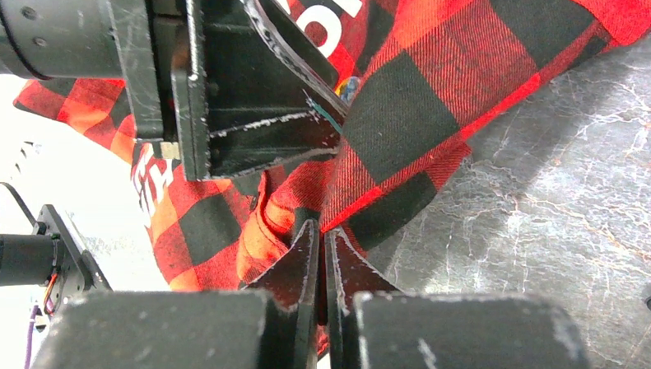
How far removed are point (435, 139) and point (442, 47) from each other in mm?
33

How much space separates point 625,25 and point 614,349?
0.133m

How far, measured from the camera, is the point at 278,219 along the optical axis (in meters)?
0.176

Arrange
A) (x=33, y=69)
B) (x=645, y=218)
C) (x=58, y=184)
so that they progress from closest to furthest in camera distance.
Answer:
1. (x=33, y=69)
2. (x=645, y=218)
3. (x=58, y=184)

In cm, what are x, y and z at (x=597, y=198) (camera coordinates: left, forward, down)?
(-12.4, 16.0, 0.6)

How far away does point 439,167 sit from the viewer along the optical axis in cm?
15.0

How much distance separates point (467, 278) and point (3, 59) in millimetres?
215

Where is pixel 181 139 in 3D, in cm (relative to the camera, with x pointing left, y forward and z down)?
(5.3, 13.1, -1.7)

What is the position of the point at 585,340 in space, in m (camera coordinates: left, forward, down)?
(-0.114, 0.154, 0.068)

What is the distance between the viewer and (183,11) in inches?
4.87

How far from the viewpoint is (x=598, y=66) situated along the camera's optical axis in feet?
0.552

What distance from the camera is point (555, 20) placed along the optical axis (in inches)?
5.23

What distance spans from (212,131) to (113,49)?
0.043 m

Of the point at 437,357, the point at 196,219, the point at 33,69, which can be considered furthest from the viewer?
the point at 196,219

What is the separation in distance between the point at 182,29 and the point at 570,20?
5.65 inches

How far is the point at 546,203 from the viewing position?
0.560 ft

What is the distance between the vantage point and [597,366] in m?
0.150

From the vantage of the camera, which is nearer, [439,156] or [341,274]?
[341,274]

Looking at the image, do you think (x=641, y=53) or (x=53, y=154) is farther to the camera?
(x=53, y=154)

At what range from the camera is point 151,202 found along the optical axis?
269 mm

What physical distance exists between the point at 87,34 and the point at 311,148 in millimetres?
95

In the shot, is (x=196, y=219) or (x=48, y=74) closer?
(x=48, y=74)

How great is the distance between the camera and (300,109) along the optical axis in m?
0.152
